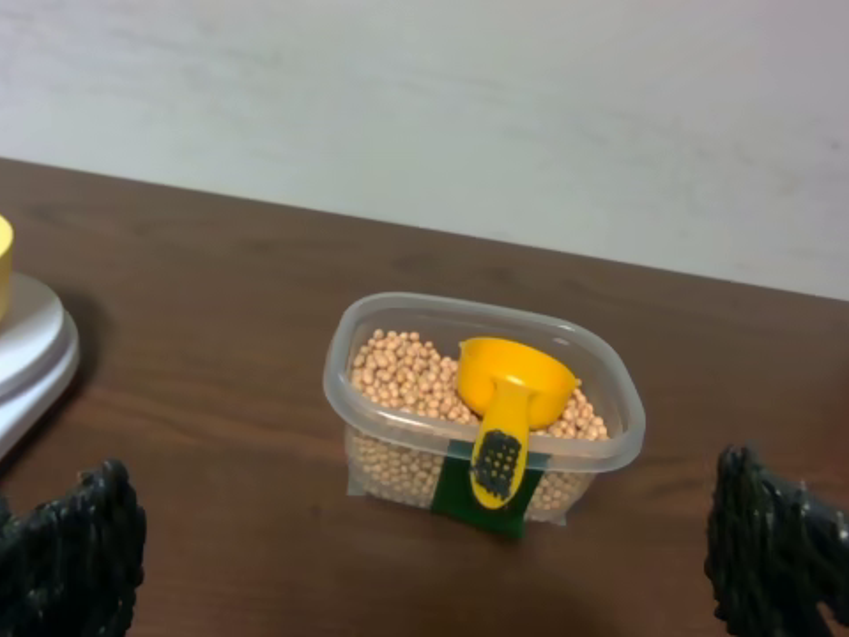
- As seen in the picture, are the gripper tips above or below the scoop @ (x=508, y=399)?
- In the picture, the gripper tips are below the scoop @ (x=508, y=399).
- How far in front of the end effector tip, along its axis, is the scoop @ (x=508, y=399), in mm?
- 173 millimeters from the fingertips.
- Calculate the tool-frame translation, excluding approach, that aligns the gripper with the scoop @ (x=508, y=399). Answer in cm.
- Move the gripper 4.6 centimeters right and 8.6 centimeters down.
